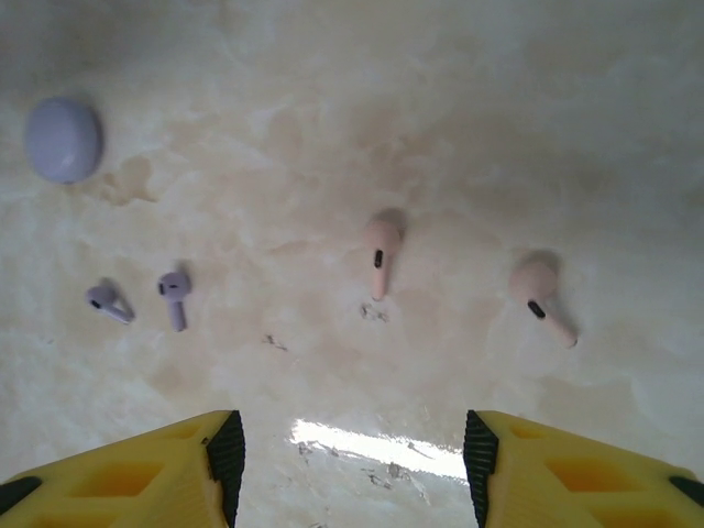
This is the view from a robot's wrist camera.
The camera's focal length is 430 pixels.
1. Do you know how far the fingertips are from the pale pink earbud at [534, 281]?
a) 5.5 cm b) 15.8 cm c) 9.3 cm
c
